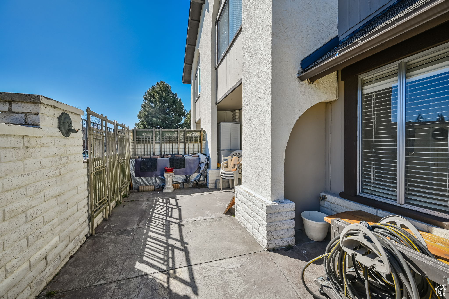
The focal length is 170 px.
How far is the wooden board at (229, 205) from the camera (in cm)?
395.1
